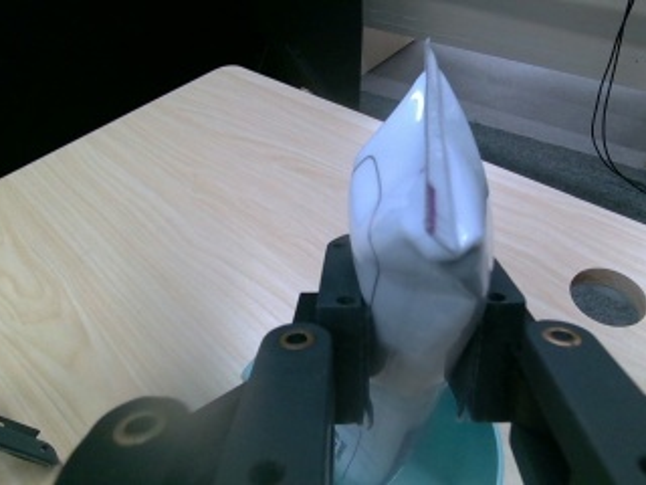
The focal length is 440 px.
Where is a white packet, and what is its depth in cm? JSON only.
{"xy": [418, 190], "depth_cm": 7.1}
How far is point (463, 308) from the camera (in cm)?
7.5
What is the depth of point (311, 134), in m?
0.479
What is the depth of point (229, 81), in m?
0.583
